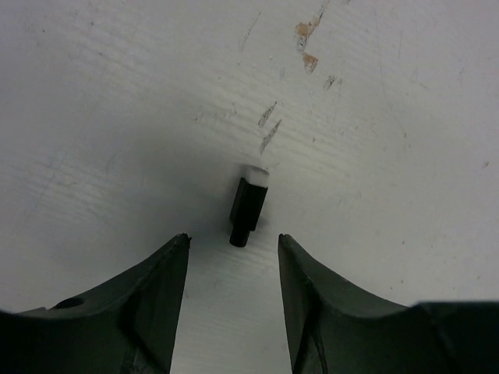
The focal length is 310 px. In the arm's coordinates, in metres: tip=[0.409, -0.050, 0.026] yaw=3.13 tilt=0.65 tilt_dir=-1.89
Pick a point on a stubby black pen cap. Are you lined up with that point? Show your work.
Stubby black pen cap: pixel (249, 209)
Going straight down, the gripper lands at: (236, 237)
Offset right in the image: about 0.007 m
Offset up in the image: about 0.015 m
Image right, in the arm's axes = (cos(yaw), sin(yaw)) = (cos(3.13), sin(3.13)) = (-1.000, 0.012)
Image up, in the arm's axes = (-sin(yaw), cos(yaw)) = (-0.012, -1.000)
Move = offset right * image right + offset up * image up = 0.007 * (-1.000, 0.012) + 0.015 * (-0.012, -1.000) = (-0.007, -0.015) m
New position = tip + move = (0.409, -0.050) + (-0.007, -0.015) = (0.402, -0.065) m
Distance to move = sqrt((-0.007)^2 + (-0.015)^2) = 0.017 m
Lined up (within 0.02 m)? 0.017 < 0.02, so yes
